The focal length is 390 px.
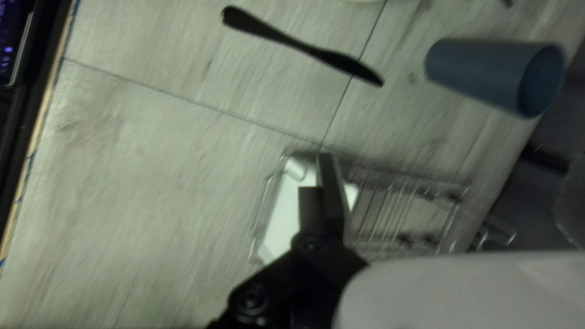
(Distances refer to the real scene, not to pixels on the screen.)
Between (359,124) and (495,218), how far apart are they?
1.463ft

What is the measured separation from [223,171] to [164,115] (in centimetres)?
9.8

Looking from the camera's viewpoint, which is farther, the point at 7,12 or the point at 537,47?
the point at 537,47

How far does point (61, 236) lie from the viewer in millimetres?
402

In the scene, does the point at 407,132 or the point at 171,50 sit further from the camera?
the point at 407,132

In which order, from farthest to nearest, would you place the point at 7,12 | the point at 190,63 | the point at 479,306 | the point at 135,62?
1. the point at 190,63
2. the point at 135,62
3. the point at 7,12
4. the point at 479,306

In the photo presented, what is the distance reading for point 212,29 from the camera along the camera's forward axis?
39.7 centimetres

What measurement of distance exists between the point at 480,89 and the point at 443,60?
7.2 cm

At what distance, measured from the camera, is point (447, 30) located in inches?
21.73

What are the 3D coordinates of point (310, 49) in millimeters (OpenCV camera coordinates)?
(21, -135, 457)

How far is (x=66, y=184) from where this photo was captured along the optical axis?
386 millimetres

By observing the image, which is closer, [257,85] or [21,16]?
[21,16]

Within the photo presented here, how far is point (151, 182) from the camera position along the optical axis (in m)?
0.427

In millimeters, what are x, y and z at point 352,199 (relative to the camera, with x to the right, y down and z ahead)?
(66, 39, 439)

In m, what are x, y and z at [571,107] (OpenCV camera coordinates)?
(0.538, -0.111, 0.761)

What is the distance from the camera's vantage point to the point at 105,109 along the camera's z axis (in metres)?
0.376

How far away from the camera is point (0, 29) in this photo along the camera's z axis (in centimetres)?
30.7

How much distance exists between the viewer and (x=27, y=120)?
1.149ft

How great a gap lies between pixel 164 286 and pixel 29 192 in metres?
0.193

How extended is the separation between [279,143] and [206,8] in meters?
0.178

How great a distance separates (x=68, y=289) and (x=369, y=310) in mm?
454

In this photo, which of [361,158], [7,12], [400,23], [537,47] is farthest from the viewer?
[361,158]

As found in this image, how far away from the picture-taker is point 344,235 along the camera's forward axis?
0.381 ft
